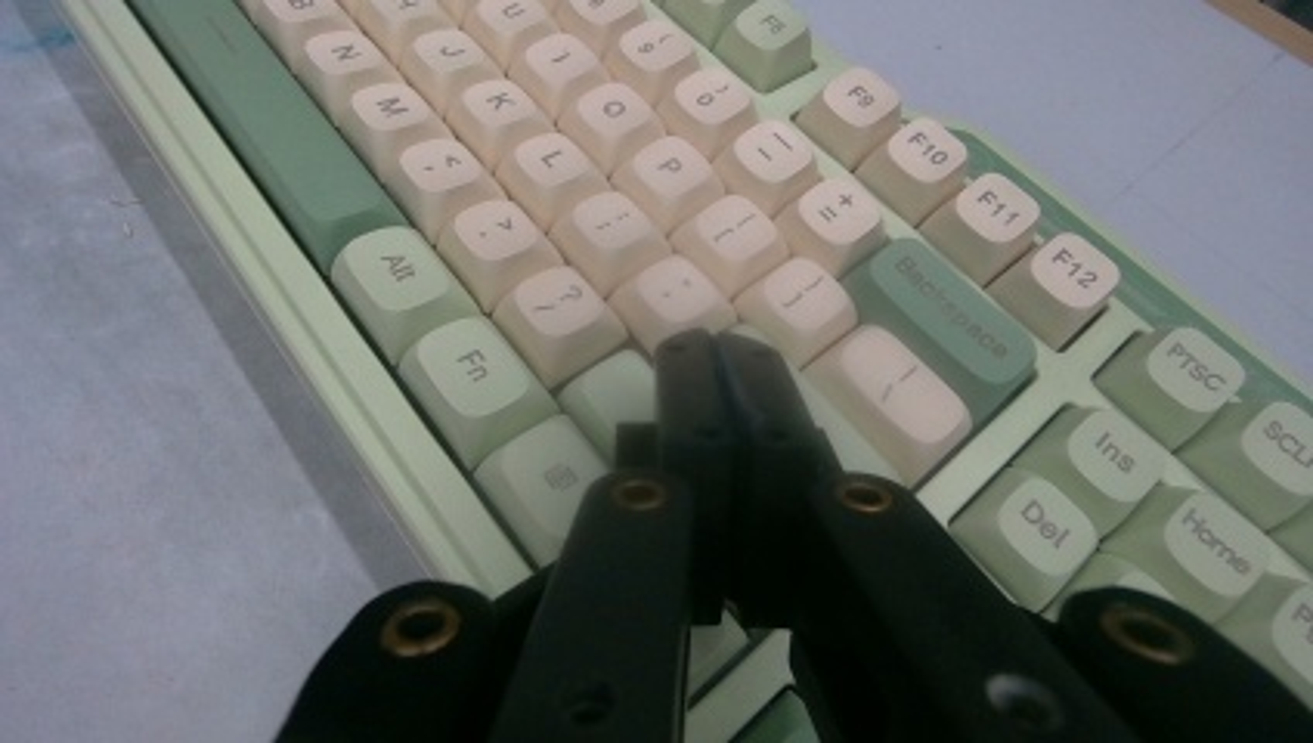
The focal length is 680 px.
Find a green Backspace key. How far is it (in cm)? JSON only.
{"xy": [939, 323], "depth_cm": 12.2}
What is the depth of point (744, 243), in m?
0.128
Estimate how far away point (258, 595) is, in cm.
11.1
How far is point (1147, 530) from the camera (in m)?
0.109
